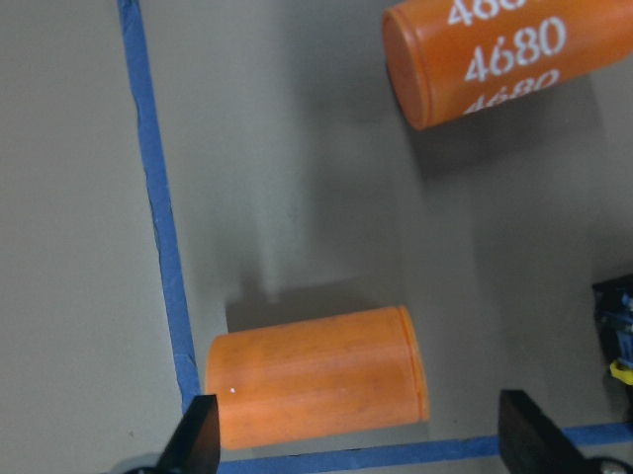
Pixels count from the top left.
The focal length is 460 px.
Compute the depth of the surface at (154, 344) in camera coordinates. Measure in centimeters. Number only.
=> 21.3
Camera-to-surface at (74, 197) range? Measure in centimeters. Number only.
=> 20.8
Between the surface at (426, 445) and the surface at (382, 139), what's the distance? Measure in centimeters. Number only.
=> 14.2
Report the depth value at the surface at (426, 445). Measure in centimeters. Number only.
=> 21.3
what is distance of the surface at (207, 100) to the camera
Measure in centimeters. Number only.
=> 20.2
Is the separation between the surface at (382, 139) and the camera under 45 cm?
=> yes
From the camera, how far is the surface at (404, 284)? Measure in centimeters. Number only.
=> 20.6
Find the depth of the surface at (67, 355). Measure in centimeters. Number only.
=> 21.4
